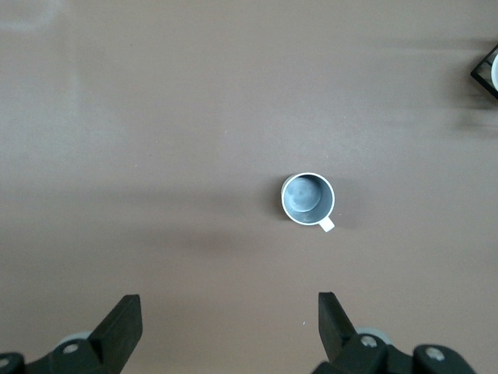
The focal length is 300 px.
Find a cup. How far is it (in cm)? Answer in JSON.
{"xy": [308, 199], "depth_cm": 57.1}
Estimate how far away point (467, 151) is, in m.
0.55
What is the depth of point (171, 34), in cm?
56.3
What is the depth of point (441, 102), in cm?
54.1
